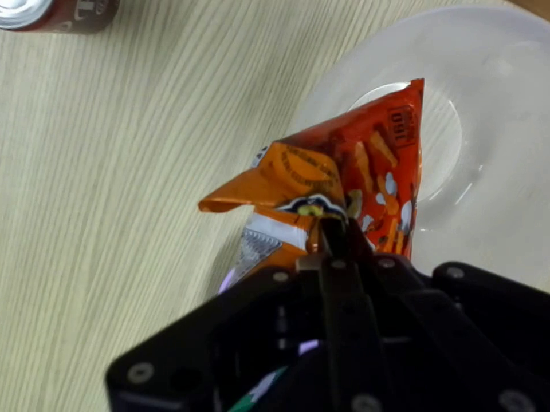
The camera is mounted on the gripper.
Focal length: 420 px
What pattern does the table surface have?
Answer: The table has a pale, streaky wood-grain pattern.
What's the range from the camera to the spot at (528, 171)?
Answer: ~32.6 cm
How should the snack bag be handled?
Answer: Grip it gently by its edge so that the bag doesn't burst and the contents aren't crushed.
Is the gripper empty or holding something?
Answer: The gripper is holding a crinkled orange snack bag.
Can you tell how much farther the camera is from point (182, 256) than from point (354, 159)?
Answer: ~19.4 cm
what depth is point (126, 36) at
Answer: ~29.6 cm
